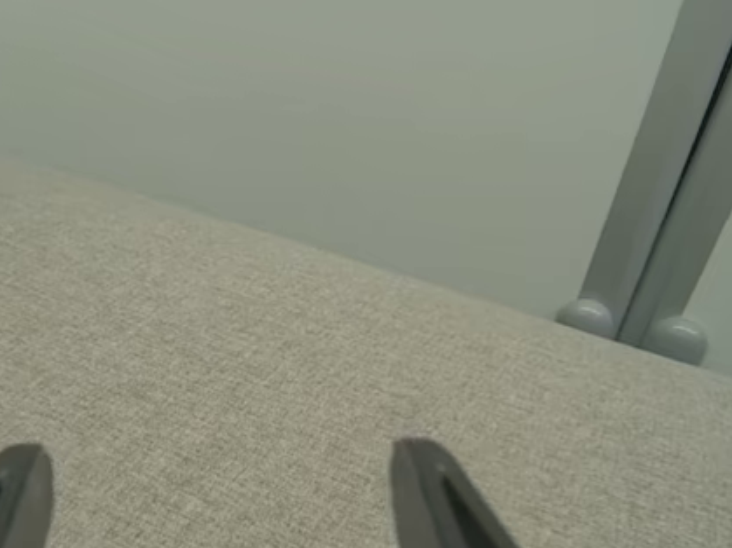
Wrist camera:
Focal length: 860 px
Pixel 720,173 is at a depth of 591 mm.
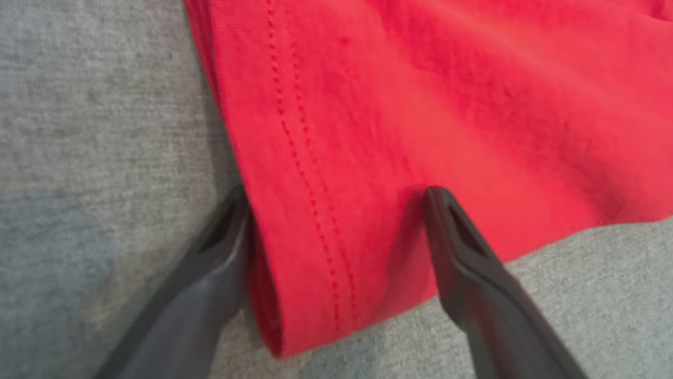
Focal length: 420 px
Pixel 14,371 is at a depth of 71 mm.
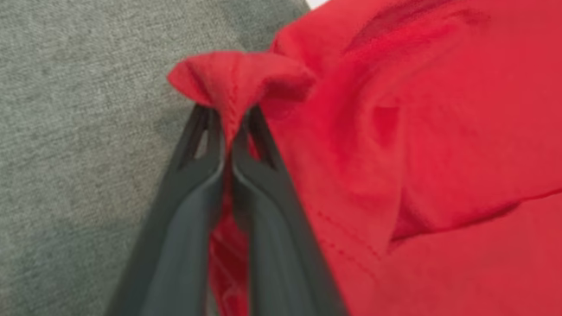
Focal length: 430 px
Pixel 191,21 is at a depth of 133 mm.
